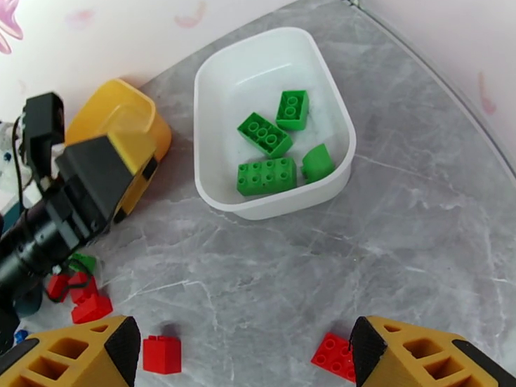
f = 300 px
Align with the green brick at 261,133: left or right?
right
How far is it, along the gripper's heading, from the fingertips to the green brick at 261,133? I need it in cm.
28.0 cm
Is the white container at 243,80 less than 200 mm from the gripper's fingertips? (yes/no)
no
